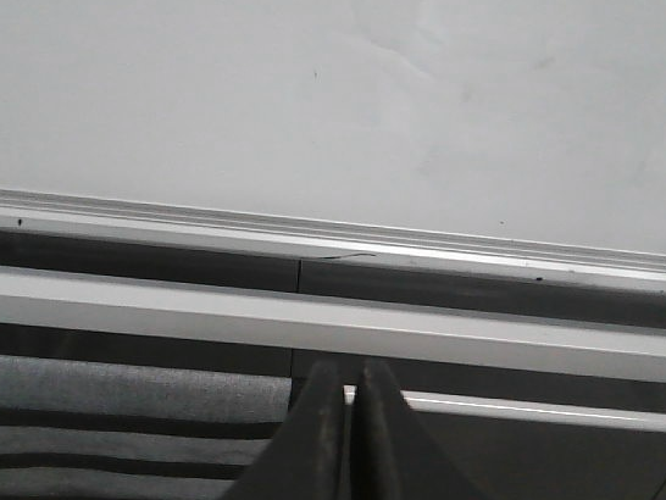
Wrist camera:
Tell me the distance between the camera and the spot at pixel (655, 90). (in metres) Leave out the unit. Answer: 0.214
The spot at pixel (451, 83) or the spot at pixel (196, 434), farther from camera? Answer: spot at pixel (196, 434)
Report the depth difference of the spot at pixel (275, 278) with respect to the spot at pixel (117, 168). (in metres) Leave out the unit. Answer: 0.040
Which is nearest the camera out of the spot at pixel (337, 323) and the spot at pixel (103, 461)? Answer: spot at pixel (337, 323)
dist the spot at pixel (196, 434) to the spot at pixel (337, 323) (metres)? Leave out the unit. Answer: 0.115
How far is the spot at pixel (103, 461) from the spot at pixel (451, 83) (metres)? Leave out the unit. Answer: 0.290
